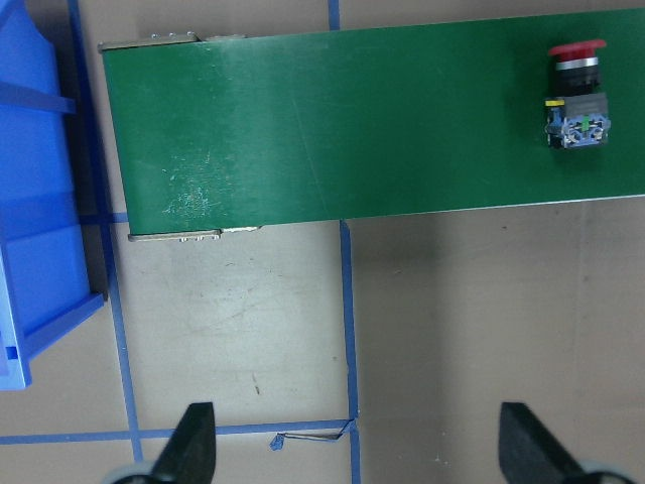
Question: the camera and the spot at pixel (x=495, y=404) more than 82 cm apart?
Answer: nope

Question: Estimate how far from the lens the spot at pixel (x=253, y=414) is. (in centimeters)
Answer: 50.4

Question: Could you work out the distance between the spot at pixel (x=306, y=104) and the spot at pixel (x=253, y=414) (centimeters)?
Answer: 32.8

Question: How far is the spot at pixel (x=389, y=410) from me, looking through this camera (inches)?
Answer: 19.8

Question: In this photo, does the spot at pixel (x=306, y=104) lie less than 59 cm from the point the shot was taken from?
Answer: yep

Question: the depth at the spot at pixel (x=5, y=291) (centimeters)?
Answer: 33.6

